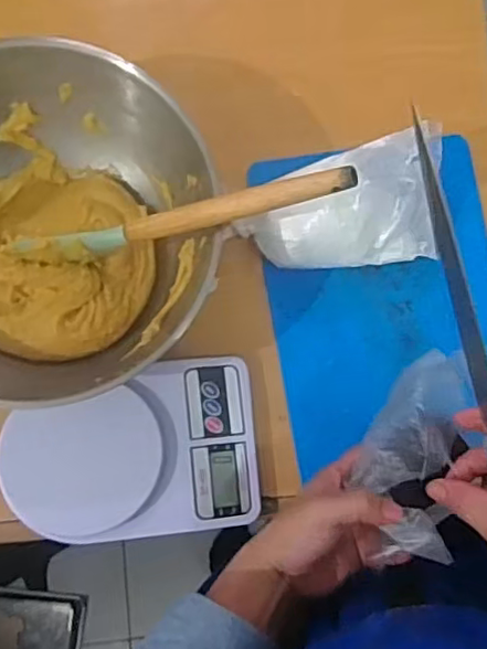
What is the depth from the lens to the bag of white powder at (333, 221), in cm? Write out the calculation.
Edge pixels: (236, 226), (432, 226)
Real size across the line of sight ≈ 16.3 cm
Size in the image = 432 − 236 = 196 px
Focal length ≈ 670 px
Depth = focal length × real size ÷ size in the image = 670 × 16.3 ÷ 196 = 55.7 cm
